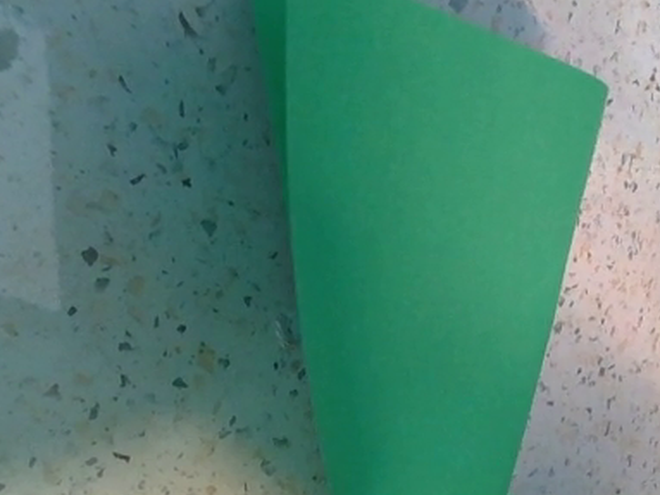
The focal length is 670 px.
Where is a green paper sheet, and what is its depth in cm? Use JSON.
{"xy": [435, 142], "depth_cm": 12.8}
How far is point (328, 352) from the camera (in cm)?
12.6
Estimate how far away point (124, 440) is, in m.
0.110
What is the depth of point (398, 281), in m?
0.131
